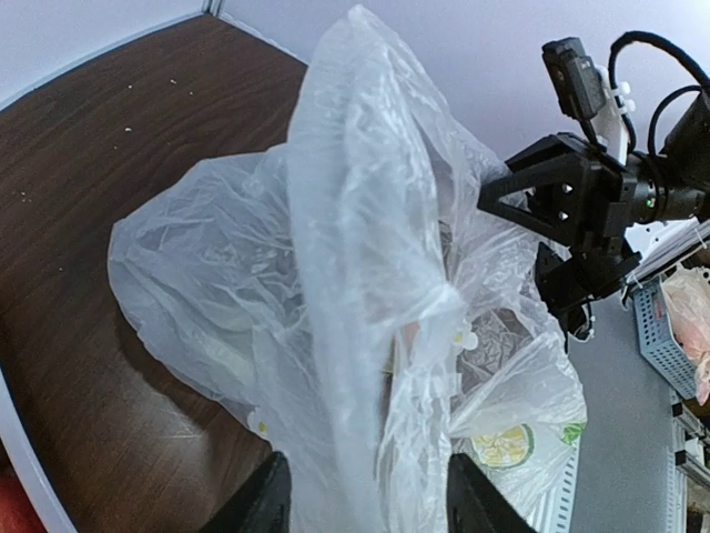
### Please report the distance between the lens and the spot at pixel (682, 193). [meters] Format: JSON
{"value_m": 0.218}

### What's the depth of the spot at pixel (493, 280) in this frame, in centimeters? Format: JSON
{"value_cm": 24.6}

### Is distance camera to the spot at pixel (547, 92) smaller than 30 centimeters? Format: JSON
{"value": false}

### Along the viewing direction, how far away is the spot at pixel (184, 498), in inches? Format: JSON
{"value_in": 8.3}

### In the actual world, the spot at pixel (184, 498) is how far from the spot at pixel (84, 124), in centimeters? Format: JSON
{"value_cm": 38.5}

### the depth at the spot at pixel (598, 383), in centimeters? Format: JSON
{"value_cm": 48.4}

